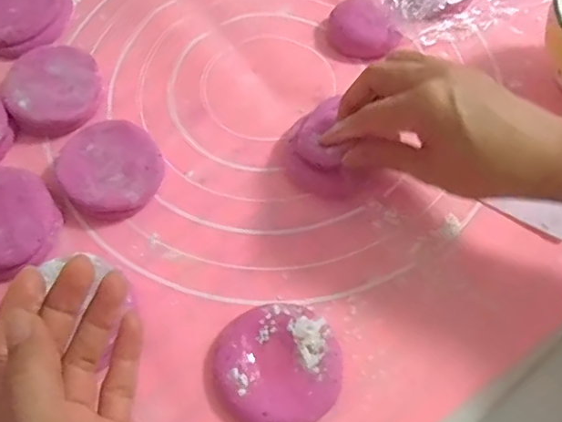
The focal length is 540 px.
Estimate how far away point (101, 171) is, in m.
0.366
